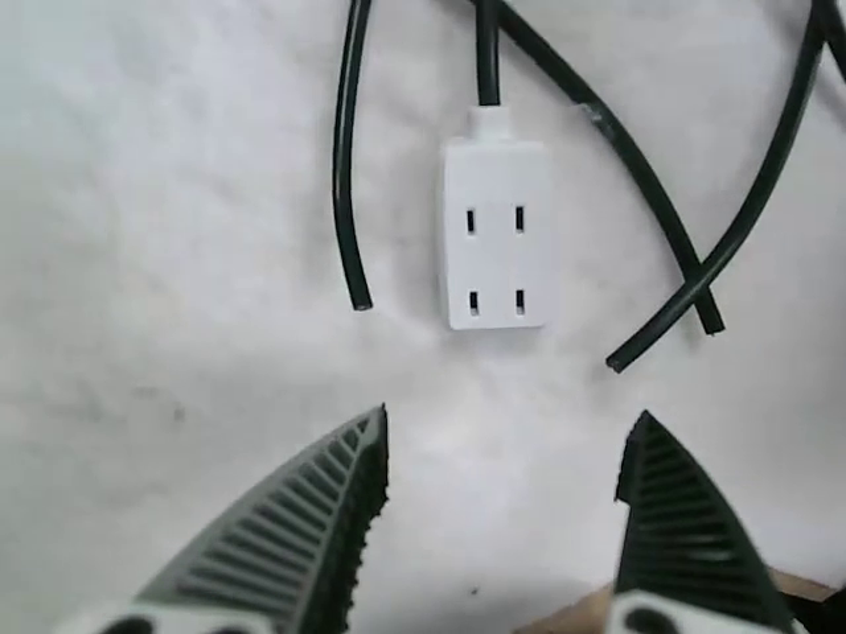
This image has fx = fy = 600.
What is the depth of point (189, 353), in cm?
18.8
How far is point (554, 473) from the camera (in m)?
0.19
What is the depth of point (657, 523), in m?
0.09
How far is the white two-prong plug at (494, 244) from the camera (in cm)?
16.4
